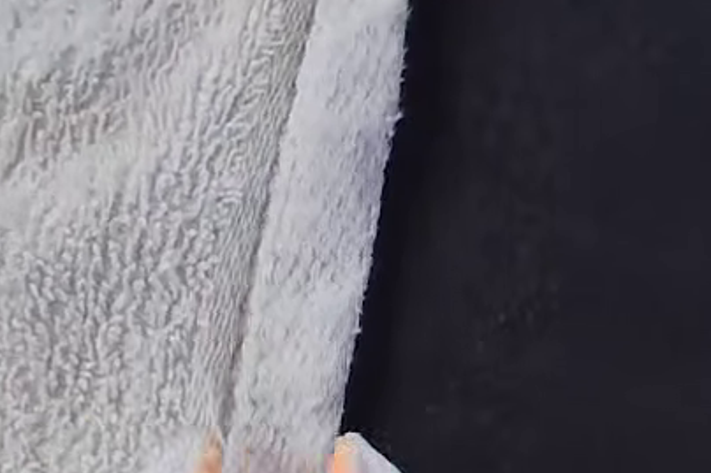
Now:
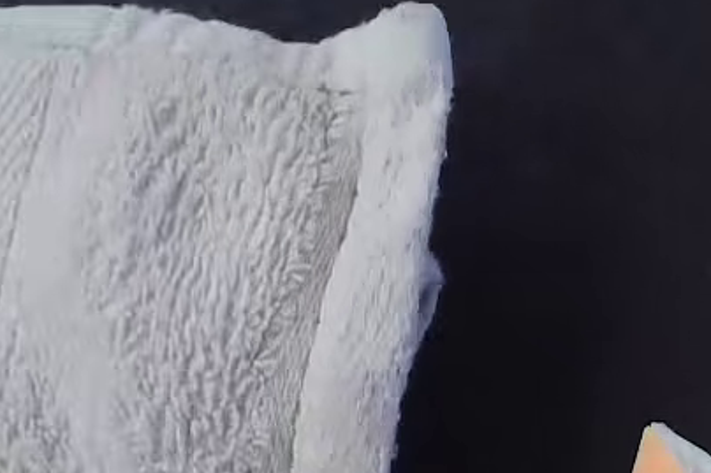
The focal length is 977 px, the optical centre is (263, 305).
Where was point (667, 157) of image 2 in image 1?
out of view
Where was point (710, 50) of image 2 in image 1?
out of view
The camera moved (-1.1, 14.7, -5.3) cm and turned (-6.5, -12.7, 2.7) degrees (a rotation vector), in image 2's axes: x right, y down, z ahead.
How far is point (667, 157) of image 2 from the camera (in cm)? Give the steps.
In image 1: out of view, so can't triangulate
Depth ≈ 14.8 cm
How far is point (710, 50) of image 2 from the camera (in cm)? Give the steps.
In image 1: out of view, so can't triangulate
Depth ≈ 14.6 cm
